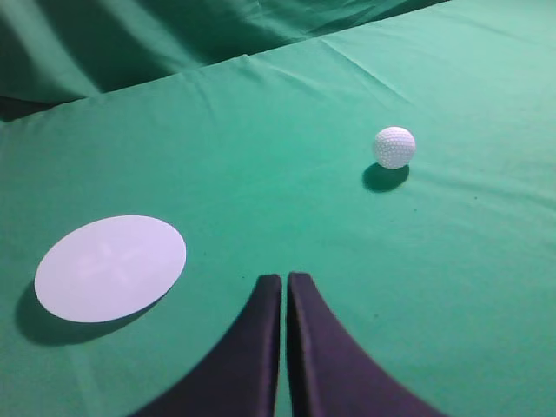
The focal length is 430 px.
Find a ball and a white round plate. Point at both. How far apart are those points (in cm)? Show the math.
Ball: pixel (394, 142), depth: about 39.2 cm
White round plate: pixel (116, 264), depth: about 35.7 cm
Difference across the image: about 26.3 cm
Depth difference = 39.2 - 35.7 = 3.5 cm
Straight-line distance = sqrt(difference across the image^2 + depth difference^2) = sqrt(26.3^2 + 3.5^2) = 26.5 cm
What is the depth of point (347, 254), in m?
0.34
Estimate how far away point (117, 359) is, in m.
0.29
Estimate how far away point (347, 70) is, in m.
0.61
